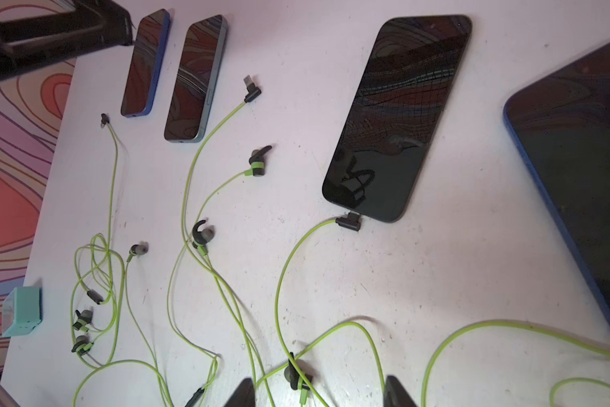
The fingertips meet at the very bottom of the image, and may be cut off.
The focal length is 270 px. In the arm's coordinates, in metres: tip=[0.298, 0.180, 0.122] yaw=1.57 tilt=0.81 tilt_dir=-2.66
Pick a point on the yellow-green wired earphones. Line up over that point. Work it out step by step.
Yellow-green wired earphones: at (256, 161)
Where the gripper would land: (391, 349)
Error right in the image: about -0.121 m
Error up in the image: about 0.158 m
Image right, in the arm's axes = (cos(yaw), sin(yaw)) = (cos(1.57), sin(1.57)) = (0.001, 1.000)
Image up, in the arm's axes = (-sin(yaw), cos(yaw)) = (-1.000, 0.001)
Move = error right * image right + error up * image up = -0.121 * (0.001, 1.000) + 0.158 * (-1.000, 0.001) = (-0.158, -0.121) m
New position = tip + move = (0.298, 0.180) + (-0.158, -0.121) = (0.140, 0.059) m
Length of the move = sqrt((-0.158)^2 + (-0.121)^2) = 0.199 m
Lined up already (within 0.02 m)? 0.199 >= 0.02, so no
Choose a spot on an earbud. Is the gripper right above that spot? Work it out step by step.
Earbud: at (297, 375)
Where the gripper would land: (391, 349)
Error right in the image: about -0.074 m
Error up in the image: about -0.022 m
Image right, in the arm's axes = (cos(yaw), sin(yaw)) = (cos(1.57), sin(1.57)) = (0.001, 1.000)
Image up, in the arm's axes = (-sin(yaw), cos(yaw)) = (-1.000, 0.001)
Move = error right * image right + error up * image up = -0.074 * (0.001, 1.000) + (-0.022) * (-1.000, 0.001) = (0.022, -0.074) m
New position = tip + move = (0.298, 0.180) + (0.022, -0.074) = (0.320, 0.106) m
Length of the move = sqrt(0.022^2 + (-0.074)^2) = 0.077 m
Lined up (within 0.02 m)? 0.077 >= 0.02, so no
